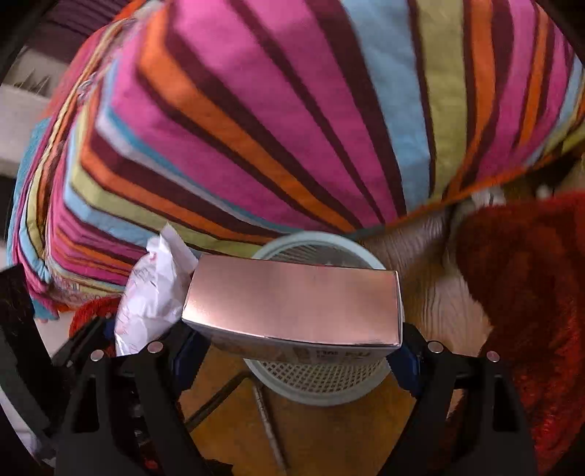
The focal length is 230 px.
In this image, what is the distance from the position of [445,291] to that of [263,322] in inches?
18.52

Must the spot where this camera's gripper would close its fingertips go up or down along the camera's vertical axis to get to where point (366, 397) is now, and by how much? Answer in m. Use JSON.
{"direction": "down", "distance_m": 0.348}

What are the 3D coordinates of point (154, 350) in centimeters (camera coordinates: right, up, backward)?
(-5.1, -3.9, -6.2)

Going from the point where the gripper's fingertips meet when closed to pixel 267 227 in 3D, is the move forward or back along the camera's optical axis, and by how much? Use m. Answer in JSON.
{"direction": "forward", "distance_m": 0.096}

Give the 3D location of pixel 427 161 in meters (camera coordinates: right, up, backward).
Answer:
(0.107, 0.065, -0.151)

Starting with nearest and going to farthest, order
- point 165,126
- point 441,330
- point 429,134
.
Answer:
point 165,126
point 429,134
point 441,330

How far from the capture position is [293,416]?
505mm

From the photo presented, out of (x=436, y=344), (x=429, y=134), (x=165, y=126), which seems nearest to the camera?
(x=436, y=344)

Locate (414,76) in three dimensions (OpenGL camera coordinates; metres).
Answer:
(0.060, 0.084, -0.079)

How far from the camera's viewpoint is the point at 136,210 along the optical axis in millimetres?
144

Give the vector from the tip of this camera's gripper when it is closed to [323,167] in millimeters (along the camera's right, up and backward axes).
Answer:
(17, 87, -16)

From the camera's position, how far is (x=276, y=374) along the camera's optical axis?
315mm

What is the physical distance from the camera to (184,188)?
0.14 meters

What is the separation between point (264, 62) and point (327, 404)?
1.176 feet

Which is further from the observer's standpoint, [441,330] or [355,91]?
[441,330]

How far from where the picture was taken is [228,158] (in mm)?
121

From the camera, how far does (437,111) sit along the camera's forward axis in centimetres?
10.2

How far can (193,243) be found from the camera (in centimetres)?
22.4

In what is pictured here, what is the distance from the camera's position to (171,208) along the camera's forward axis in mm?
155

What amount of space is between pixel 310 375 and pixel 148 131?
1.256 ft

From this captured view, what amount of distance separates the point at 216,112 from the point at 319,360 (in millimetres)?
123

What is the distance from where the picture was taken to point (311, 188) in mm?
168

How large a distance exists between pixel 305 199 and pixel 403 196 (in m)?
0.11

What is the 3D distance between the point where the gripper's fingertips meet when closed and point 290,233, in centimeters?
14.1

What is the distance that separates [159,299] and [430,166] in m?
0.21

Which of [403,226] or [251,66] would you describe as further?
[403,226]
